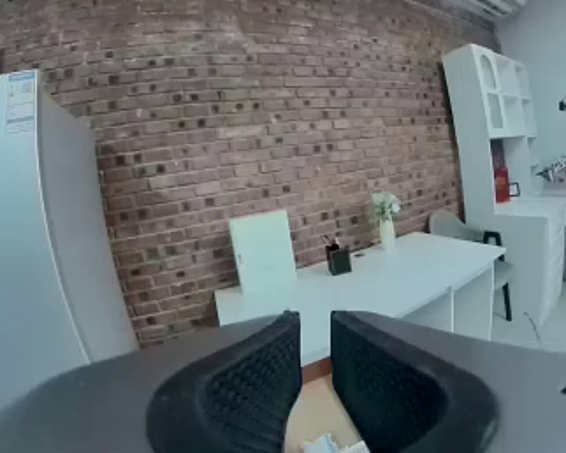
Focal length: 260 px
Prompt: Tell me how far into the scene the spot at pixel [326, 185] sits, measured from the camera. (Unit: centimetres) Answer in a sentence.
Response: Relative to the camera, the spot at pixel [326, 185] sits at a depth of 134.2 centimetres.

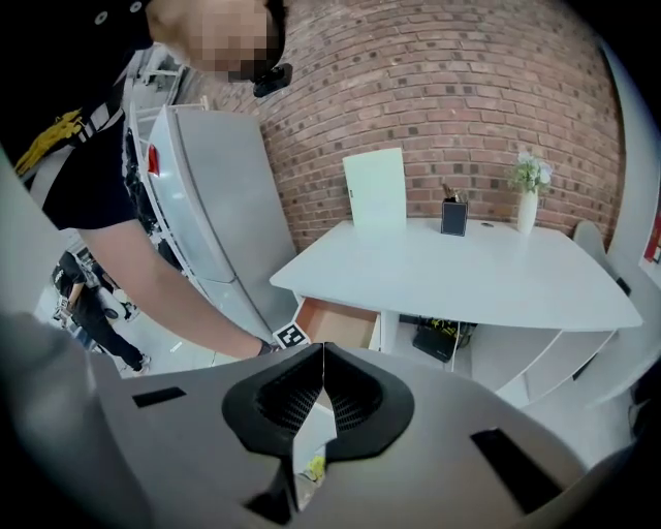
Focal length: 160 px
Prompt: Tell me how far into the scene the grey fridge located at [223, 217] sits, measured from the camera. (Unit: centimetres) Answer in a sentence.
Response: Relative to the camera, the grey fridge located at [223, 217] sits at a depth of 61.7 centimetres.

